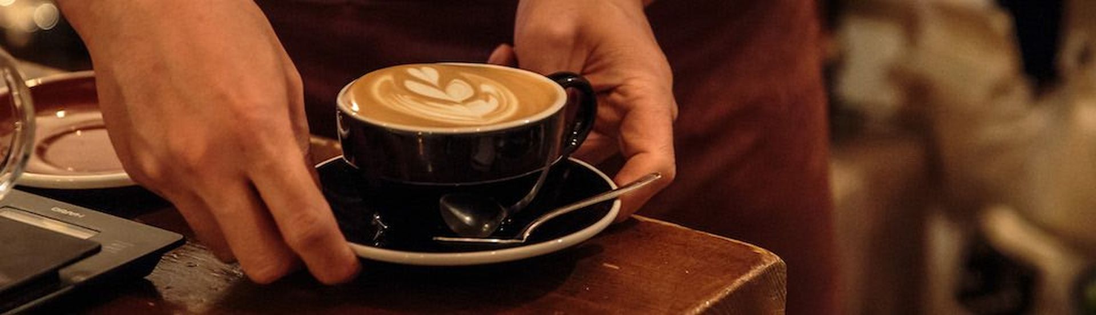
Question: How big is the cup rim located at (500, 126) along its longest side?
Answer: 99 millimetres.

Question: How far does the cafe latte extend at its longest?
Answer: 99 millimetres.

